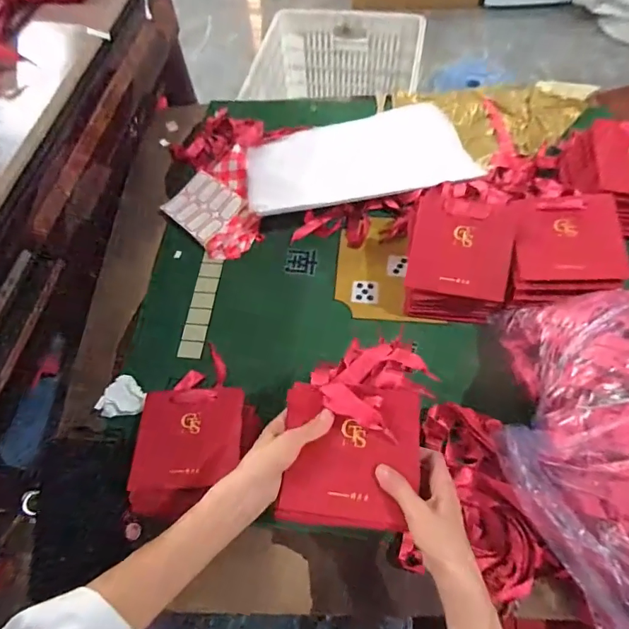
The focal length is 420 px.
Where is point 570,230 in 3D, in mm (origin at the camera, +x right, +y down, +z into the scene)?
(364, -118, 613)

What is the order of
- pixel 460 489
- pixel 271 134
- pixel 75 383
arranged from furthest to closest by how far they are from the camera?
1. pixel 271 134
2. pixel 75 383
3. pixel 460 489

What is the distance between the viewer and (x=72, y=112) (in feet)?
2.023

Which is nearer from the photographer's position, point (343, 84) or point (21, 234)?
point (21, 234)

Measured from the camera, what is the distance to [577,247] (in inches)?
23.98

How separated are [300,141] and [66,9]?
403 millimetres

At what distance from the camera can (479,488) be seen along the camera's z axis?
0.509 m

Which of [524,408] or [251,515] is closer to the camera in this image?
[251,515]

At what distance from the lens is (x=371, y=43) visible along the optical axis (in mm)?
1376

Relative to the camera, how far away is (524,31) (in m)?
1.880

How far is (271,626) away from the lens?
0.533 m

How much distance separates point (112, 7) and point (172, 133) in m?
0.234

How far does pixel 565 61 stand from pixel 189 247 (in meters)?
1.859

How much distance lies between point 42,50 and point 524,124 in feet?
2.756

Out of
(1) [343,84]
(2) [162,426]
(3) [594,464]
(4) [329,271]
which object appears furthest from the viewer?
(1) [343,84]

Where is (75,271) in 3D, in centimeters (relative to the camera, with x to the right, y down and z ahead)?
(-35.2, -6.2, 62.9)

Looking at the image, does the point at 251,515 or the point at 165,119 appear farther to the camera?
the point at 165,119

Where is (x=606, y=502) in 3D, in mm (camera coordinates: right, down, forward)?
(288, 186, 404)

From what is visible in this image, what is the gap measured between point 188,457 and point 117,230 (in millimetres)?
530

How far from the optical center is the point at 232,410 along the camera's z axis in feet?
1.881

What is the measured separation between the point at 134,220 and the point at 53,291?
0.337 m

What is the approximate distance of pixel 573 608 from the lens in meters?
0.466

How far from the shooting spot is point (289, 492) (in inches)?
16.63
